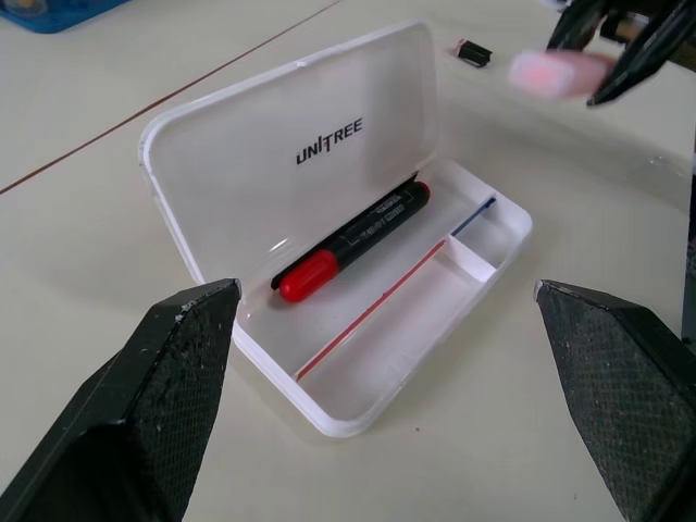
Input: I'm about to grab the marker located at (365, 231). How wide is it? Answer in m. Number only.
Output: 0.019
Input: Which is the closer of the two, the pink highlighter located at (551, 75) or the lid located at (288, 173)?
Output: pink highlighter
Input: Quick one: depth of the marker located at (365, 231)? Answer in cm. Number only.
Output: 24.6
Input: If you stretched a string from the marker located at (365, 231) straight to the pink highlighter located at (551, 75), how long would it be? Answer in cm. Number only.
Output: 11.8
